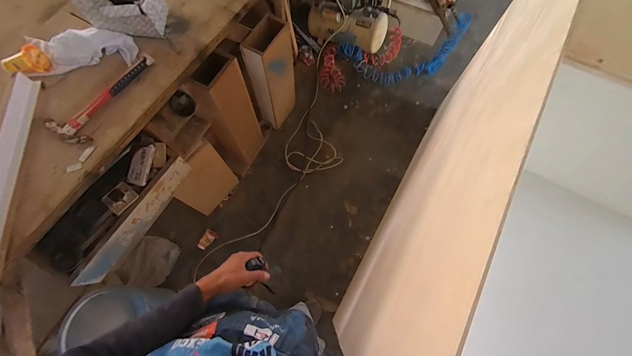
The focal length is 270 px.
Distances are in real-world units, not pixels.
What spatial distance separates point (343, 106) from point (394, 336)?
4.715ft

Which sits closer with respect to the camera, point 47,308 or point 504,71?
point 504,71

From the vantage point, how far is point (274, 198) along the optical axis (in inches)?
58.10

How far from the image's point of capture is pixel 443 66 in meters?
1.71

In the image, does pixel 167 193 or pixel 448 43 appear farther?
pixel 448 43

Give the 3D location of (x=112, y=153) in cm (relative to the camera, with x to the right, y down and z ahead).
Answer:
(-54.2, -6.4, 72.1)

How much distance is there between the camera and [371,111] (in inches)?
66.15

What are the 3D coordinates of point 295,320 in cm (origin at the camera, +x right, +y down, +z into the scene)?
(-4.4, 30.1, 57.1)

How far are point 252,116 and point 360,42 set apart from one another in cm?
92.7

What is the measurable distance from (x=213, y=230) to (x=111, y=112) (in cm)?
83.0

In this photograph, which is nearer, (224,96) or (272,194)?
(224,96)

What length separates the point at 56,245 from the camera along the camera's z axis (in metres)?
0.76

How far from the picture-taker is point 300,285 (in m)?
1.38

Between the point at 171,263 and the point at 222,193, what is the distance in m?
0.42

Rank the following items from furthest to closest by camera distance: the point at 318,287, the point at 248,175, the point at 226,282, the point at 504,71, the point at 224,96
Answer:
the point at 248,175, the point at 318,287, the point at 224,96, the point at 504,71, the point at 226,282

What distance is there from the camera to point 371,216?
143.2 centimetres

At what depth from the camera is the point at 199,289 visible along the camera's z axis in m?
0.53

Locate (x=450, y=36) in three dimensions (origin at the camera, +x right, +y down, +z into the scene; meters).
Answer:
(0.803, -0.840, 1.610)

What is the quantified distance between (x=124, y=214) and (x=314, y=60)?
55.46 inches

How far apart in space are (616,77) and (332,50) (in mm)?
1515

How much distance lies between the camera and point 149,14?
2.417 ft

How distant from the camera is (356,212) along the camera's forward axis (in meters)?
1.44

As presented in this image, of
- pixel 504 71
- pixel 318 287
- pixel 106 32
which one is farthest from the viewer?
pixel 318 287
